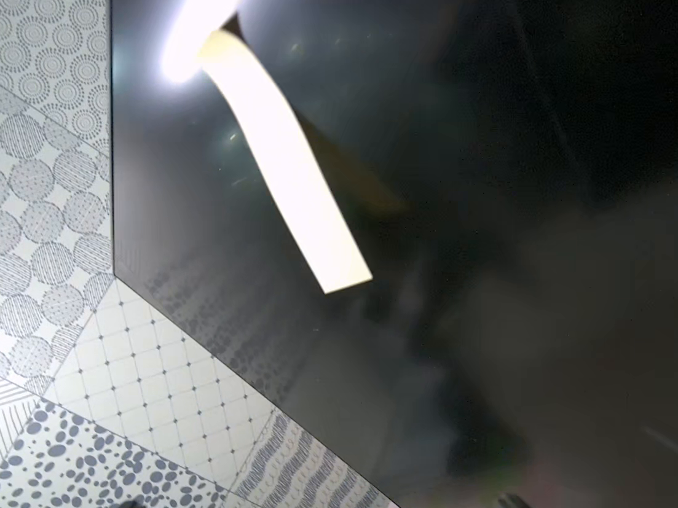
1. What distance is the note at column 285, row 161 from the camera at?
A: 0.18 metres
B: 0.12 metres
B: 0.12 metres
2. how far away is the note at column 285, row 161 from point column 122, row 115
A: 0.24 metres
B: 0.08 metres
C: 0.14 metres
B: 0.08 metres
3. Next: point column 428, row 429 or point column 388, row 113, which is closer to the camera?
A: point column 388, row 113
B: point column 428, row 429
A: point column 388, row 113
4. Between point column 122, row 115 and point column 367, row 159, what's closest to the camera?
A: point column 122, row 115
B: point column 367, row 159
B: point column 367, row 159
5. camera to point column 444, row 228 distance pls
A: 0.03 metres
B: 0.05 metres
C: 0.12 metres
C: 0.12 metres
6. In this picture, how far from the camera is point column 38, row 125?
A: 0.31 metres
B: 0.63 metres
B: 0.63 metres
